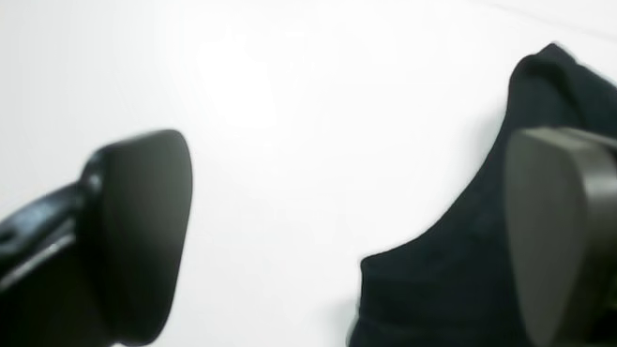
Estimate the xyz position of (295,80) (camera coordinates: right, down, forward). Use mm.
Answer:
(-9, -69, 380)

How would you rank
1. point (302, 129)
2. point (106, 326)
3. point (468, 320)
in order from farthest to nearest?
1. point (302, 129)
2. point (468, 320)
3. point (106, 326)

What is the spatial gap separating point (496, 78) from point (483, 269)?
13.8 cm

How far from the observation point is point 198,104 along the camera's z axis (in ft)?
1.32

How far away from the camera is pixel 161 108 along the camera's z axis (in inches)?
16.52

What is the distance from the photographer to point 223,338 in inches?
11.37

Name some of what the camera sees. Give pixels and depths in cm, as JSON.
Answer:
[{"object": "T-shirt", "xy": [458, 293], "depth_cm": 24.1}]

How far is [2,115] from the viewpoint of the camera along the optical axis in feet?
1.62

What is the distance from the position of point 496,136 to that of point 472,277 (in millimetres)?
97

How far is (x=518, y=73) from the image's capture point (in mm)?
296

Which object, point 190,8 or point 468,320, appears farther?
point 190,8

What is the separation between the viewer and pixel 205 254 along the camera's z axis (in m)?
0.32

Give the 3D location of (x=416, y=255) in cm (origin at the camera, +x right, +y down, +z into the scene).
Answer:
(5.6, 4.2, 25.9)

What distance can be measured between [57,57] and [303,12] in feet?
0.86

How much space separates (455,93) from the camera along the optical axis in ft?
1.06

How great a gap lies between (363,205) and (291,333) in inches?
3.27

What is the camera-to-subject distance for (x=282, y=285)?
29.3cm

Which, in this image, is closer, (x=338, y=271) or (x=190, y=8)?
(x=338, y=271)
